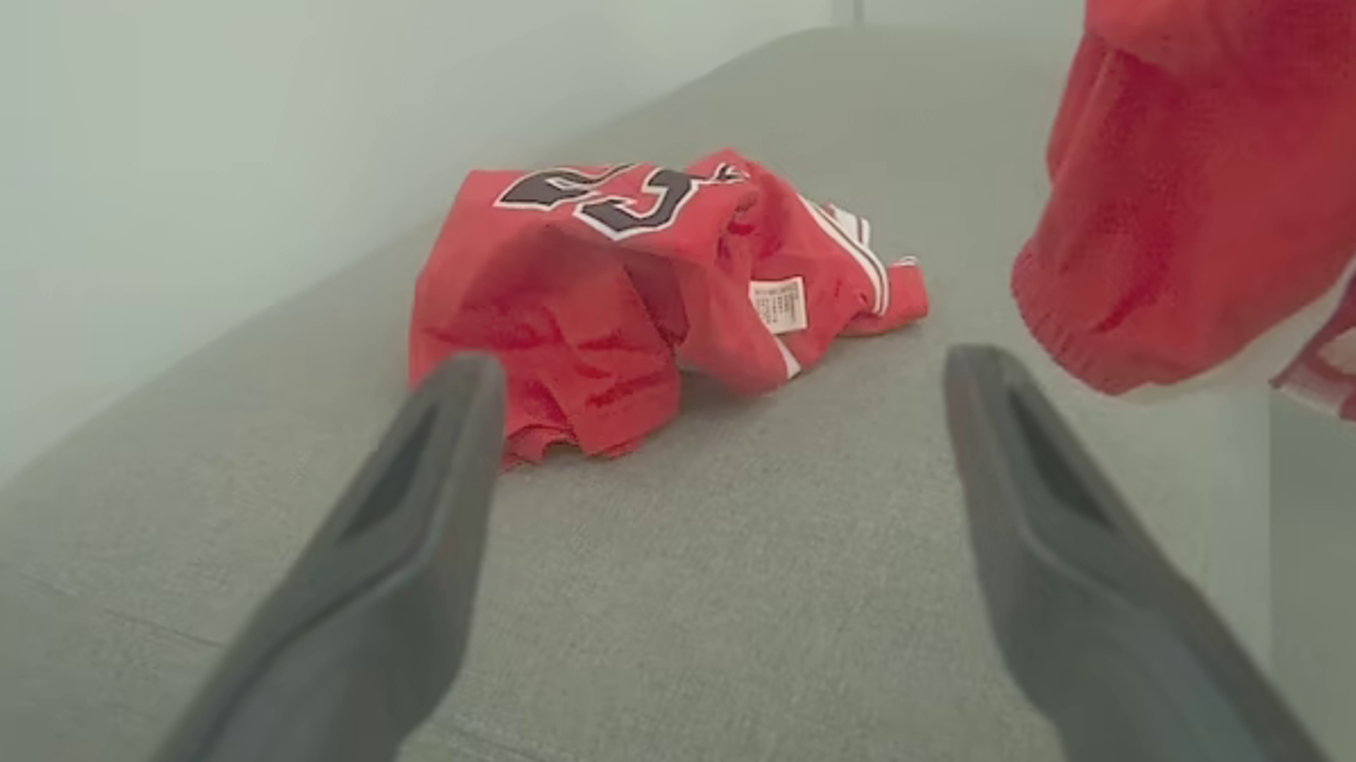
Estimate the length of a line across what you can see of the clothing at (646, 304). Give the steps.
Actual size ≈ 22.9 cm
Opposite edges: (411, 324), (922, 281)
Size in pixels = √((922 − 411)² + (324 − 281)²) = 513 px
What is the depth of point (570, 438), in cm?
43.7
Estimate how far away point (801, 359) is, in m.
0.48
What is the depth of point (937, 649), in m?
0.36
